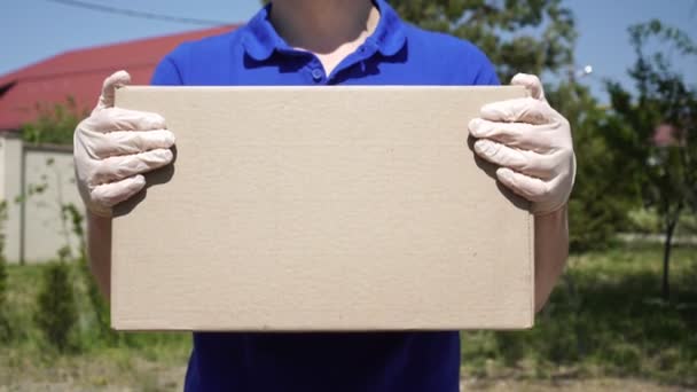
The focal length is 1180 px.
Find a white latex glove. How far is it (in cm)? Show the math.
Location: (117, 150)
Edge pixels: (98, 214), (130, 76)
Size in the image = √((130 - 98)² + (214 - 76)²) = 142 px
True size ≈ 13.3 cm
Distance from the camera = focal length · true size / size in the image = 1180 · 13.3 / 142 = 110.5 cm
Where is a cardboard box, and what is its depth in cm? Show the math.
Location: (321, 214)
Edge pixels: (118, 211), (531, 218)
Size in the image = √((531 - 118)² + (218 - 211)²) = 413 px
True size ≈ 38.9 cm
Distance from the camera = focal length · true size / size in the image = 1180 · 38.9 / 413 = 111.1 cm
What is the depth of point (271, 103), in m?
1.116
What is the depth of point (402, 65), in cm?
123.8
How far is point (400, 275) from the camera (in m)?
1.107
